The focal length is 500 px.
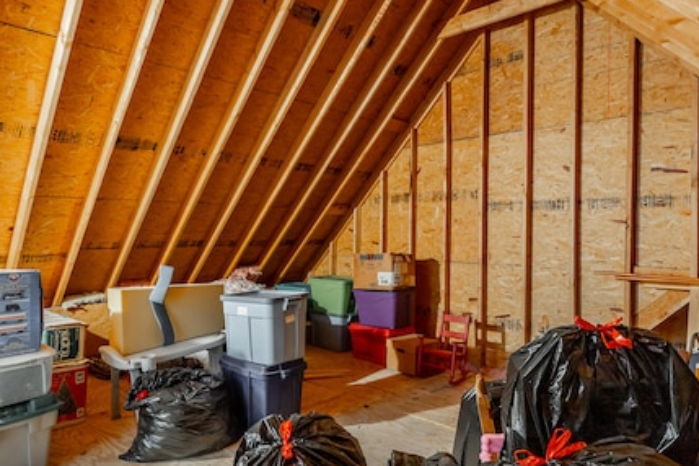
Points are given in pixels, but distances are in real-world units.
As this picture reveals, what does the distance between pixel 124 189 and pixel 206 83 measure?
1058 mm

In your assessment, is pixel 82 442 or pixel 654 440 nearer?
pixel 654 440

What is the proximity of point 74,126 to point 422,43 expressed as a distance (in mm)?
2958

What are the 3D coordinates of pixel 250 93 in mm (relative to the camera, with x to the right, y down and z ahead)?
(-737, -1016, 3671)

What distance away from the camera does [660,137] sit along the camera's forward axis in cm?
376

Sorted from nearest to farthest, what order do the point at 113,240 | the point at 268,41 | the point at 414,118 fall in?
the point at 268,41, the point at 113,240, the point at 414,118

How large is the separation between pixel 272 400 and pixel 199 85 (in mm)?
2137

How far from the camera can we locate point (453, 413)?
346 centimetres

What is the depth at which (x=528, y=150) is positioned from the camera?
4342 millimetres

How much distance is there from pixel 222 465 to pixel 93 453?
0.78 metres

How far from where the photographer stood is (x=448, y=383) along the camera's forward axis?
13.7ft

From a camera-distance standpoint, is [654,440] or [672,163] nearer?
[654,440]

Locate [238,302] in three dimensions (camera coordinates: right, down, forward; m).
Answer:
(-0.70, 0.44, 3.07)

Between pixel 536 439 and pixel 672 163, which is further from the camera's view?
pixel 672 163

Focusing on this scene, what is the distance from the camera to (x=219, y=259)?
511 cm

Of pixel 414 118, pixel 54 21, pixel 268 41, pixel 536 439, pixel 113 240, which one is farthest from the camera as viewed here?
pixel 414 118

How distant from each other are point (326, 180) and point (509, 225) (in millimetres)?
1831

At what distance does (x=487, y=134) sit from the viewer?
15.2 feet

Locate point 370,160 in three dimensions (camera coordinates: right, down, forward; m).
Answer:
(0.21, -0.75, 5.24)

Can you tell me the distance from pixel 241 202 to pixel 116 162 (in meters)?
1.30

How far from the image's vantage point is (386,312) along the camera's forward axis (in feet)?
15.6

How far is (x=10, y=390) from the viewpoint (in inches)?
91.3

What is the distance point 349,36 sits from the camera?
13.1 ft
